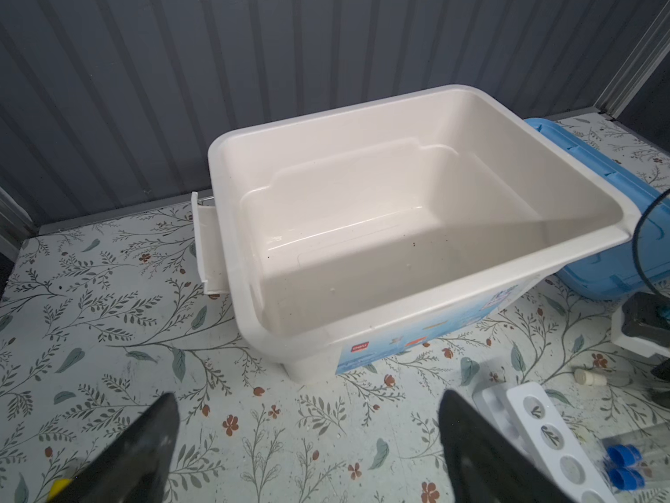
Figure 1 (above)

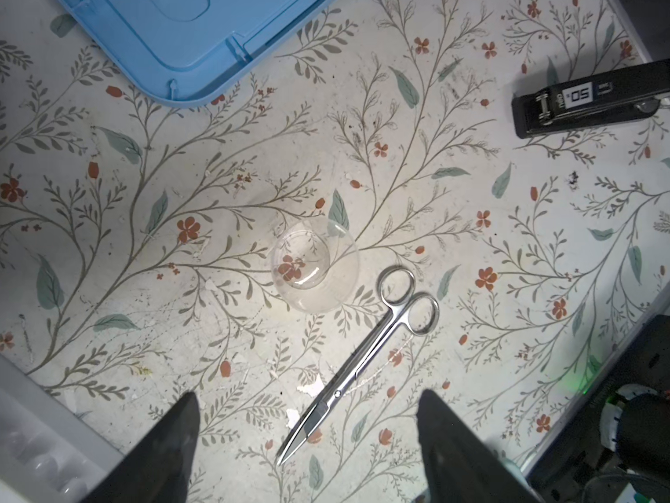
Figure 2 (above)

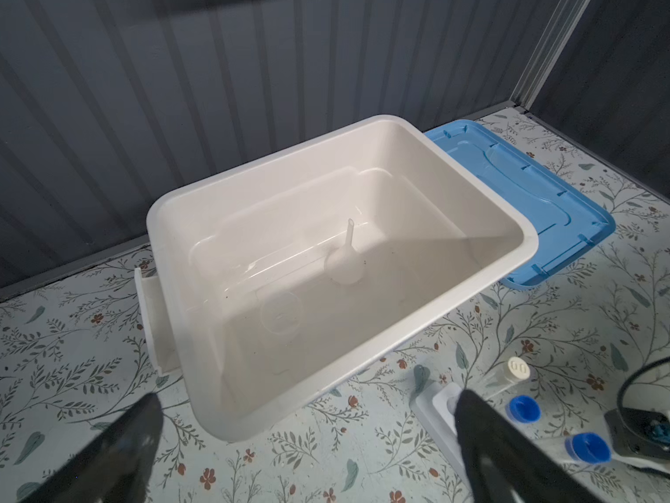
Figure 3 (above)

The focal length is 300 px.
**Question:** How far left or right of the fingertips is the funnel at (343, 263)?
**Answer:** Right 6.1 centimeters.

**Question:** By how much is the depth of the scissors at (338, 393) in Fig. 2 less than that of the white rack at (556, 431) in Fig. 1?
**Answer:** 4.0 centimeters.

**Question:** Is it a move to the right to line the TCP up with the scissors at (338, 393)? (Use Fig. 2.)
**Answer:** Yes.

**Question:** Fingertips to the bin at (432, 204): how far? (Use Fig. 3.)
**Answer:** 33.0 centimeters.

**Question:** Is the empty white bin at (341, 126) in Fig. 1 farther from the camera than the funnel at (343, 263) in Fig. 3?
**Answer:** No.

